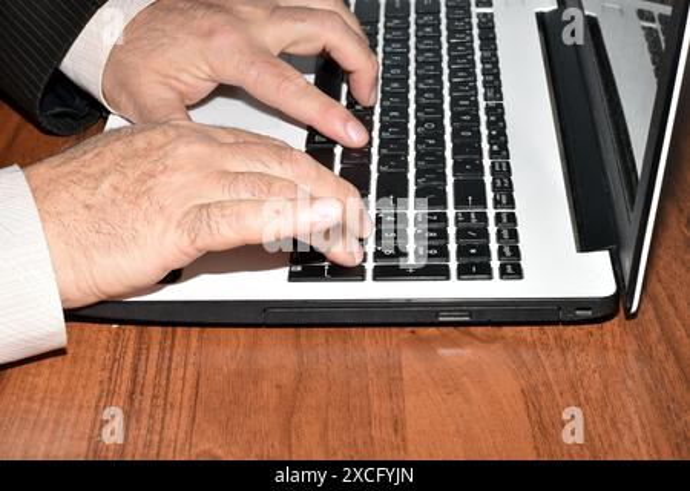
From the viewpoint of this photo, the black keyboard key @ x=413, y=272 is 27.1 inches away.
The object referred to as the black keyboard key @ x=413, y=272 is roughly 1.3 inches long.
